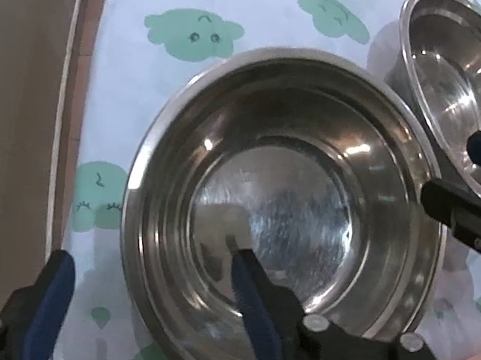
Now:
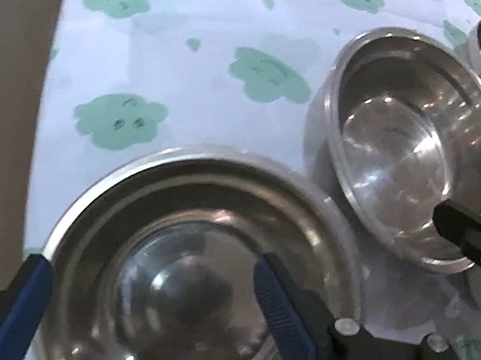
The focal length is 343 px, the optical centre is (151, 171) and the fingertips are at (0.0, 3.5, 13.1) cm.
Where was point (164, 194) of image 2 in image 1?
[255, 101]
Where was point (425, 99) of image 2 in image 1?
[465, 60]
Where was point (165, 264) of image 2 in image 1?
[247, 179]
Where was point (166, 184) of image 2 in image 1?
[260, 87]
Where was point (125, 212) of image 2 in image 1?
[215, 118]
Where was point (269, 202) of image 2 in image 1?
[358, 114]
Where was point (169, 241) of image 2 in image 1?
[251, 155]
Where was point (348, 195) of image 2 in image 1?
[427, 121]
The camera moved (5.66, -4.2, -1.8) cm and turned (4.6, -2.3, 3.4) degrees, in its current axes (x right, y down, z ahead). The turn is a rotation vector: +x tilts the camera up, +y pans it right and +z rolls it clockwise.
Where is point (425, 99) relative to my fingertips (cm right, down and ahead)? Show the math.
Same point in image 1: (465, 60)
Lens distortion: too large to triangulate
Depth by eye ≈ 21.3 cm
Right of the camera ≈ 22.9 cm
Down from the camera ≈ -6.0 cm
Offset = (right, down, depth) - fingertips = (22.9, -6.0, 21.3) - (0.0, 3.5, 13.1) = (22.9, -9.5, 8.2) cm
Is that point where the fingertips would close? no
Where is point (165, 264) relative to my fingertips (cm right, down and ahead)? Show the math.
Same point in image 1: (247, 179)
Lens distortion: small
Without the rotation = (247, 179) rotated by (-4.6, 2.3, -3.4) degrees = (264, 201)
Parallax in x = 264 - 165 = 99 px
Pixels from centre = 264 - 151 = 113 px
Depth = (focal length · move right - pixels from centre · move ahead) / parallax = (343 · 5.66 - 113 · (-1.8)) / 99 = (1941.38 - (-203.4)) / 99 = 2144.78 / 99 = 21.7 cm
Right of the camera ≈ 0.9 cm
Down from the camera ≈ 6.1 cm
Offset = (right, down, depth) - fingertips = (0.9, 6.1, 21.7) - (0.0, 3.5, 13.1) = (0.9, 2.6, 8.6) cm
Is that point where the fingertips would close? no
